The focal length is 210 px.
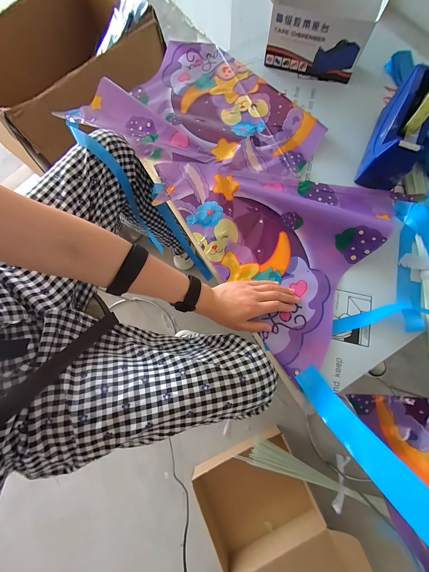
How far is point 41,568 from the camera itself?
632 millimetres

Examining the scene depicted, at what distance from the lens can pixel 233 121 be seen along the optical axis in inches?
19.83

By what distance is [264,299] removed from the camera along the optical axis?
0.367 m

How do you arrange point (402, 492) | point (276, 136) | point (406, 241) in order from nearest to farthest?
point (402, 492), point (406, 241), point (276, 136)

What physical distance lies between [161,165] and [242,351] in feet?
1.341

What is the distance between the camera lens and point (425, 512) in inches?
8.16

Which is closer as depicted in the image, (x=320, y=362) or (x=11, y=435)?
(x=11, y=435)

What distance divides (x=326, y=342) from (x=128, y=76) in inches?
43.48

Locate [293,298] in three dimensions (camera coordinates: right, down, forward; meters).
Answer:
(0.144, 0.023, 0.392)

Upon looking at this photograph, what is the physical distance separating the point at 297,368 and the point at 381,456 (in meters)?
0.137

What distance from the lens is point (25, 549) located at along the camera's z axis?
26.18 inches

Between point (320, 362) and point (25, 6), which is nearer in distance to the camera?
point (320, 362)

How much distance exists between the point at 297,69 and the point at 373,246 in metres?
0.490

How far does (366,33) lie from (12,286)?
0.828 m

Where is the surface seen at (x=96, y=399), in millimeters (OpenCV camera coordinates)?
(-166, 160, 301)

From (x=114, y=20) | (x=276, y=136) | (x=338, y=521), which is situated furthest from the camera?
(x=114, y=20)

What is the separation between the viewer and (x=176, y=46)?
534 millimetres

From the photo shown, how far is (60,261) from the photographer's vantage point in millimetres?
229

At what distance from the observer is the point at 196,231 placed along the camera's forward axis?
0.435 m

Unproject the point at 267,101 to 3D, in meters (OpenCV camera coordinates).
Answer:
(0.124, -0.433, 0.502)

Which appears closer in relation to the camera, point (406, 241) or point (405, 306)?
point (405, 306)

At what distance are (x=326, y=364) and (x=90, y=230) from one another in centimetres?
41.1

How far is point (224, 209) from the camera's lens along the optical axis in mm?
429
